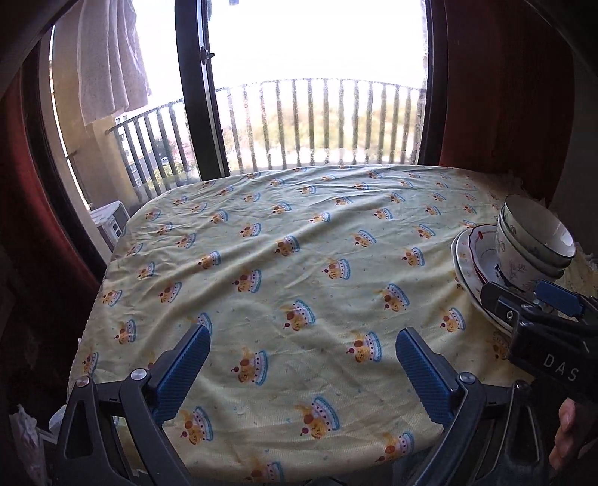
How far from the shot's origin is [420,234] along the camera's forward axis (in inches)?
13.54

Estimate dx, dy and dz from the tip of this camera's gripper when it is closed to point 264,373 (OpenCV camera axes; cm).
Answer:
(-3.6, 7.5, 7.4)

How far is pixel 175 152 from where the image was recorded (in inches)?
70.76

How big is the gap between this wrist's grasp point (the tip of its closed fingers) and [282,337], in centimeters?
11.4

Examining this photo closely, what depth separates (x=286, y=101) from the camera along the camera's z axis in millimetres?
602

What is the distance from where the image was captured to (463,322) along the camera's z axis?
0.219 metres

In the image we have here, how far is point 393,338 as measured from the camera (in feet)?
0.731

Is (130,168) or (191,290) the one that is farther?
(130,168)

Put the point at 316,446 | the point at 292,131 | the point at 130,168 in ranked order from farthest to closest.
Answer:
1. the point at 130,168
2. the point at 292,131
3. the point at 316,446

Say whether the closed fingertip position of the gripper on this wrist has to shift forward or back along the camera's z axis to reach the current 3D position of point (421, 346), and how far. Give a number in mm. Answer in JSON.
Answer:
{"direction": "back", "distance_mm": 43}

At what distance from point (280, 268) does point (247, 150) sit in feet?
1.862

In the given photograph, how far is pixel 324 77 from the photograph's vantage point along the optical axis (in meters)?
0.557

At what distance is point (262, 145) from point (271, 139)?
36 millimetres

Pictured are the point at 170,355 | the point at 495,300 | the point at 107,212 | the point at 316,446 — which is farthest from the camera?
the point at 107,212

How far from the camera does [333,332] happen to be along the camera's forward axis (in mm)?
232

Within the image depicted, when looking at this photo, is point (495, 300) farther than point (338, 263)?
No

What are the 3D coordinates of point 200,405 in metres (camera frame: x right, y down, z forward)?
(-0.097, 0.139, 0.175)

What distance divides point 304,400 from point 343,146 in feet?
2.525

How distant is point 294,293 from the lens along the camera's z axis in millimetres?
272

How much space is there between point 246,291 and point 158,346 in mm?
132

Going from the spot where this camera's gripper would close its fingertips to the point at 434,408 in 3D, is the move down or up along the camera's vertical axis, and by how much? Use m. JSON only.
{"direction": "down", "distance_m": 0.021}

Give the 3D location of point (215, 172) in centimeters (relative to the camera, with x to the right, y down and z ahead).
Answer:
(-27.0, -27.9, 64.9)

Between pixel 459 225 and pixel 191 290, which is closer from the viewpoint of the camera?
pixel 191 290

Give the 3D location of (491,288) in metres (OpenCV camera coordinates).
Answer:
(0.133, 0.019, 0.120)

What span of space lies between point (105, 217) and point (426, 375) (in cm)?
167.7

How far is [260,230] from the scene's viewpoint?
0.370 meters

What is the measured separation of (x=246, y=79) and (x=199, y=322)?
0.688m
